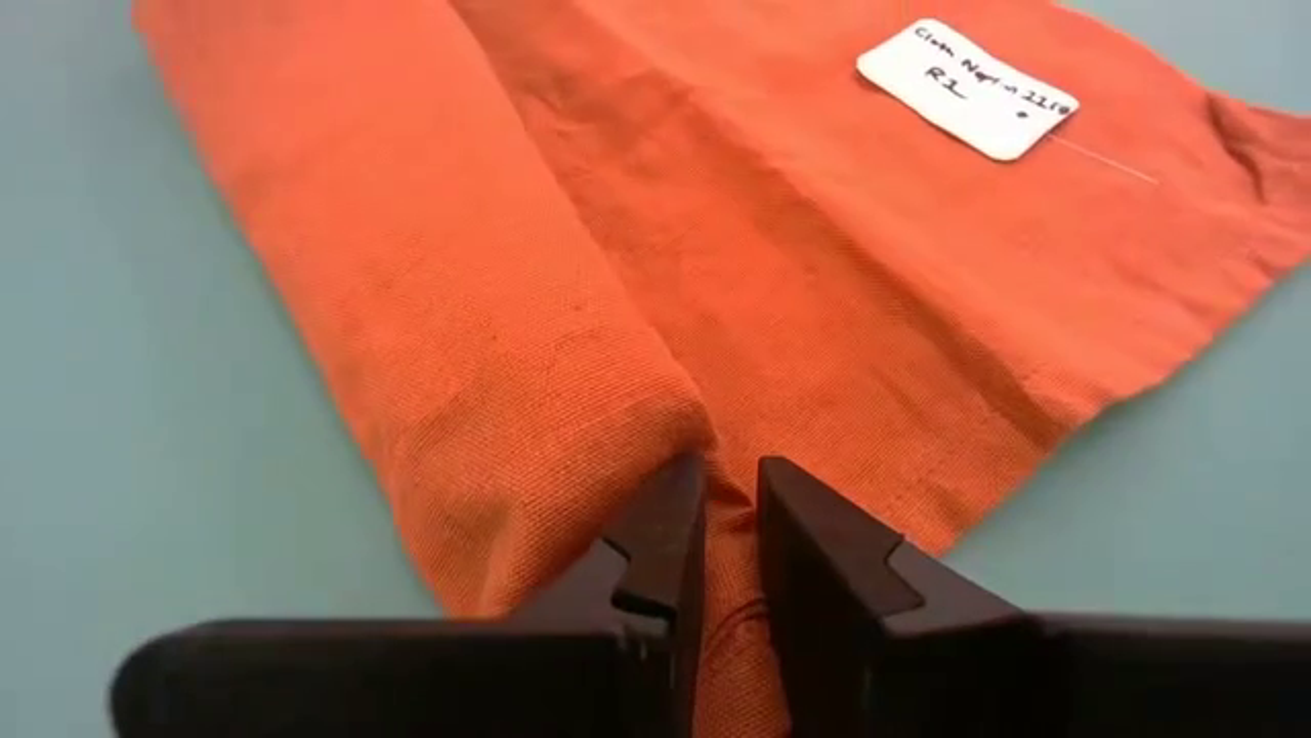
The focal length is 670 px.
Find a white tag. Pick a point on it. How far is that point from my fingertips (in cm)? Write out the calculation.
Where the fingertips would meet: pixel (724, 484), depth ≈ 10.9 cm
White tag: pixel (998, 109), depth ≈ 16.7 cm
Forward = object depth − fingertip depth = 16.7 − 10.9 = 5.8 cm
Right of the fingertips ≈ 7.5 cm
Down from the fingertips ≈ -8.5 cm
Total distance = √(forward² + right² + down²) = √(5.8² + 7.5² + (-8.5)²) = 12.7 cm
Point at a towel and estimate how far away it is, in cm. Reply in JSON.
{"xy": [629, 247], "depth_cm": 14.7}
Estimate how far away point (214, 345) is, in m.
0.146
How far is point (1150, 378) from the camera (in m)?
0.128
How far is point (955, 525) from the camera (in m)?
0.115
